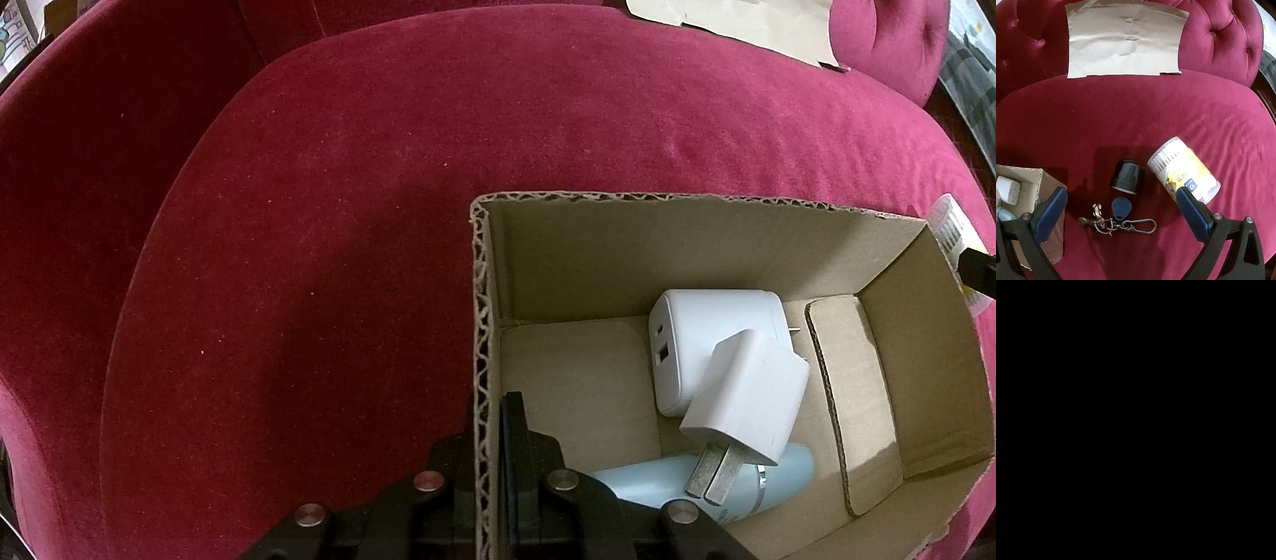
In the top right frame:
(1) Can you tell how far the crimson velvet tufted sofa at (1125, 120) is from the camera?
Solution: Roughly 23.4 centimetres.
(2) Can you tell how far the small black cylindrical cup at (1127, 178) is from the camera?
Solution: Roughly 15.3 centimetres.
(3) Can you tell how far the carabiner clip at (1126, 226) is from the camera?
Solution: Roughly 14.6 centimetres.
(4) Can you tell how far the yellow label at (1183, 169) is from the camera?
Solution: Roughly 13.7 centimetres.
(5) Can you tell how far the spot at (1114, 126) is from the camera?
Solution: Roughly 22.8 centimetres.
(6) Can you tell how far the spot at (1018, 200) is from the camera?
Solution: Roughly 14.1 centimetres.
